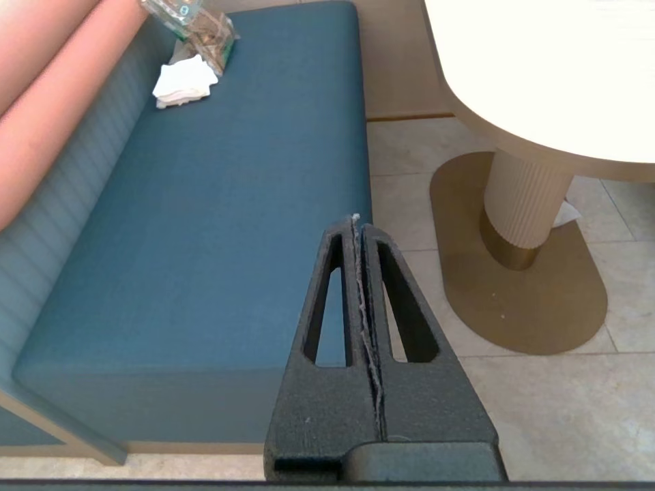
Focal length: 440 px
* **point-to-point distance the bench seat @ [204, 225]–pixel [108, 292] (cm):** 18.5
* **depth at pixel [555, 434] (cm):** 89.9
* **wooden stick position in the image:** not found
